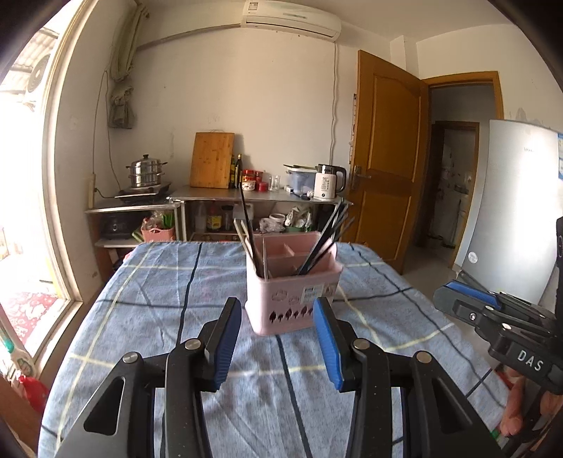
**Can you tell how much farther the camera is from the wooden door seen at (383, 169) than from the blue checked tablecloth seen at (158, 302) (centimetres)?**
108.6 centimetres

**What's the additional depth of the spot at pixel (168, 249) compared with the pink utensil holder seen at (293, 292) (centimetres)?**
25.3 centimetres

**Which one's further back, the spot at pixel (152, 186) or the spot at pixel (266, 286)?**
The spot at pixel (152, 186)

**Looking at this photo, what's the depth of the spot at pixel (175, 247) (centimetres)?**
59.5 centimetres

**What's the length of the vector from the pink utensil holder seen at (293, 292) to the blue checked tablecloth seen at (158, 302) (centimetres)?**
26.7 centimetres

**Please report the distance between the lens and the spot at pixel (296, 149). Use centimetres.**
163.3 centimetres

